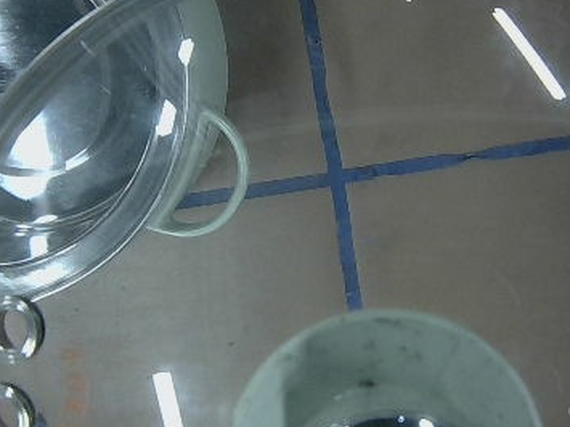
### In the actual world, point (124,310) is how far from point (551,281) in centimetres? Number only.
30.6

### Check if point (81,159) is closer to camera than point (101,291). (yes/no)
Yes

### Please determine how far apart point (101,291) and point (488,243) are. Measure in centimetres. Number only.
27.6

